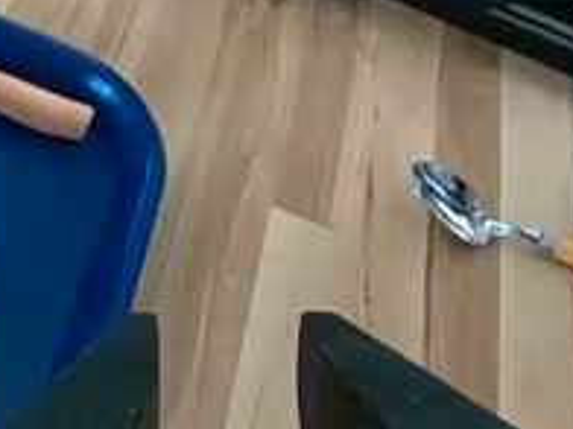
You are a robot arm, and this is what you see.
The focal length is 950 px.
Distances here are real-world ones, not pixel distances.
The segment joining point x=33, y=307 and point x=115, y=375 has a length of 33.4 centimetres.
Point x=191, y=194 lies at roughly 47.7 centimetres from the camera.
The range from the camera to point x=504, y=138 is 60.5 centimetres.
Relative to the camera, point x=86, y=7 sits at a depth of 51.9 centimetres.
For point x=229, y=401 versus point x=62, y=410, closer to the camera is point x=62, y=410.
